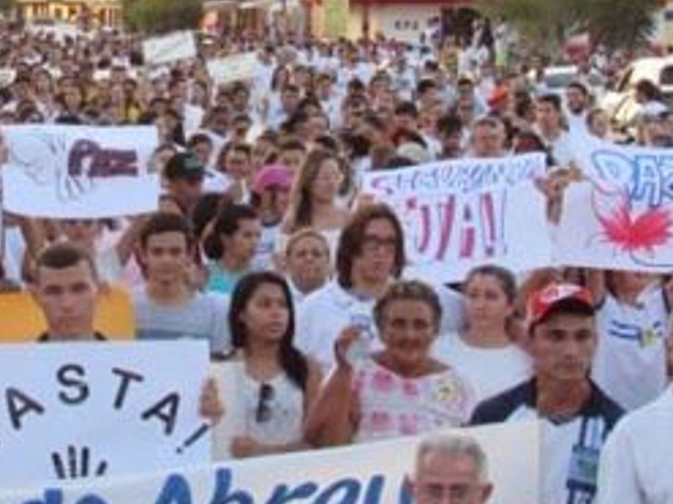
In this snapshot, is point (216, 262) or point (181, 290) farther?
point (216, 262)

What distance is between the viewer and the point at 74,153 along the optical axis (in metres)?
14.8

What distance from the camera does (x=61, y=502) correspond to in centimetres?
801

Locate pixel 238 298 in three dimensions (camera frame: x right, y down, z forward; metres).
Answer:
(-0.31, 0.15, 9.55)

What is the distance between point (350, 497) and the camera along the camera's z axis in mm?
8032

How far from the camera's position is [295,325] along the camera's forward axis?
10.1 m

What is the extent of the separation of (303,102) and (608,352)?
12.5 m

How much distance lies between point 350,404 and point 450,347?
587mm

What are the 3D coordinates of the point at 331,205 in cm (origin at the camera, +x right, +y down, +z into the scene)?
(-2, -20, 1332)

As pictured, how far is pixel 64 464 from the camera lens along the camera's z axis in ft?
28.4

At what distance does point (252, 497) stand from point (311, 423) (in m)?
0.91

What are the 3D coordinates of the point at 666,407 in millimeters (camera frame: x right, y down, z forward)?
(794, 374, 7353)

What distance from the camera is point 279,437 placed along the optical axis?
934 cm

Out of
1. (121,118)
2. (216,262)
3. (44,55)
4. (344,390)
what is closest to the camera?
(344,390)

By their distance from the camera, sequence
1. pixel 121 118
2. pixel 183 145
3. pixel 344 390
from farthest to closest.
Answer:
1. pixel 121 118
2. pixel 183 145
3. pixel 344 390

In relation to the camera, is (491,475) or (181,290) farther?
(181,290)

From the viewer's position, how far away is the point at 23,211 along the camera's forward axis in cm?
1473

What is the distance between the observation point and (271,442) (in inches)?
368

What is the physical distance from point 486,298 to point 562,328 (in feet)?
4.75

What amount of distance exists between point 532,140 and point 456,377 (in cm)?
914

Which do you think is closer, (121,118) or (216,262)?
(216,262)

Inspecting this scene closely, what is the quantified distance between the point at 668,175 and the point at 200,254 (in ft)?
6.70

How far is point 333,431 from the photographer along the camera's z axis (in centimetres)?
884
